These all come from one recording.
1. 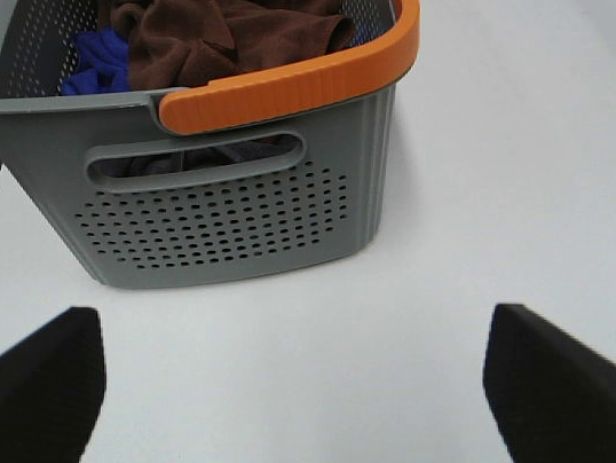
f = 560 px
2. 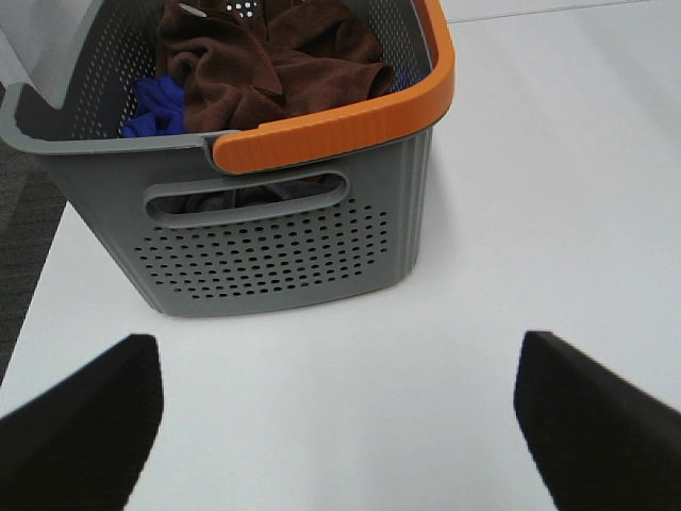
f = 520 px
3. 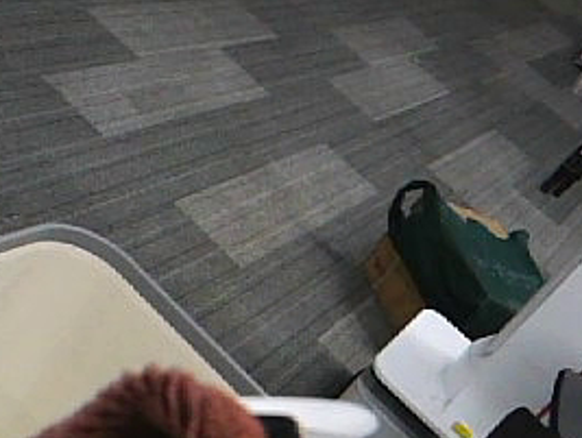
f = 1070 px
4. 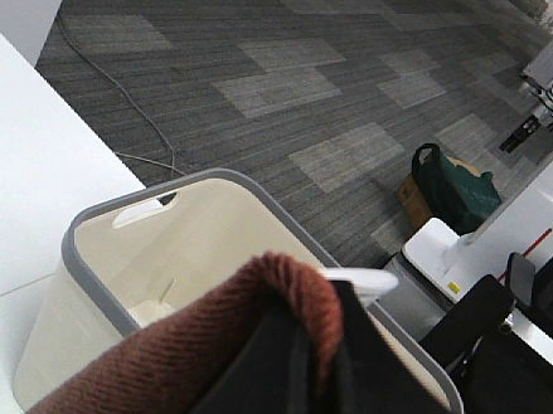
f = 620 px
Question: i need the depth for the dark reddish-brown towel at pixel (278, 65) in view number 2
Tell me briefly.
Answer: Close to 47.7cm.

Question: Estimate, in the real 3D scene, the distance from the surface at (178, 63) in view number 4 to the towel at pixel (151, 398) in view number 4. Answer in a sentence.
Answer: It comes to 281.7cm.

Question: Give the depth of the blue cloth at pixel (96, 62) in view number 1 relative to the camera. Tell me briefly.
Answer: Estimated at 46.4cm.

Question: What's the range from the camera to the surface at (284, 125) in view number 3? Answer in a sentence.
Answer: I'd say 344.2cm.

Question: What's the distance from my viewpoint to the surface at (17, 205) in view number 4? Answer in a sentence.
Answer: It's about 79.3cm away.

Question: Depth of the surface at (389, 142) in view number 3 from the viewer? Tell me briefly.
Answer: 382.9cm from the camera.

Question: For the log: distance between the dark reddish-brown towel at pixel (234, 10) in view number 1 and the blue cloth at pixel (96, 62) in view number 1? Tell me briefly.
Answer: About 12.9cm, straight-line.

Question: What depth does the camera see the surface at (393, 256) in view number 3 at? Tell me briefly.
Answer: Depth: 286.6cm.

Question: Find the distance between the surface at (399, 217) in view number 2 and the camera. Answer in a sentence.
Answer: It's 36.6cm away.

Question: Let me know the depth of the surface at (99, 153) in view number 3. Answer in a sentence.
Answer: It's roughly 268.6cm from the lens.

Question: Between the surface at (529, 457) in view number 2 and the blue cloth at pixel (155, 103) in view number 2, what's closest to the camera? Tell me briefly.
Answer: The surface at (529, 457) in view number 2, it seems.

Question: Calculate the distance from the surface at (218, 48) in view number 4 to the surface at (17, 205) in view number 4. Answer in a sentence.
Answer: That's roughly 247.0cm.

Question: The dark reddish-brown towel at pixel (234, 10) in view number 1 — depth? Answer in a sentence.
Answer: It's about 49.9cm away.

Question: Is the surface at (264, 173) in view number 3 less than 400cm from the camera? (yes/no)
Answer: Yes

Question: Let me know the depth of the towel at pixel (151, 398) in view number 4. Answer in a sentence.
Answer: That's 11.6cm.

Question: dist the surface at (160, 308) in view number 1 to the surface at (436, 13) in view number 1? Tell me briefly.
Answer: approx 44.7cm

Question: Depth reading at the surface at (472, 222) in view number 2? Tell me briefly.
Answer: Looks like 47.5cm.

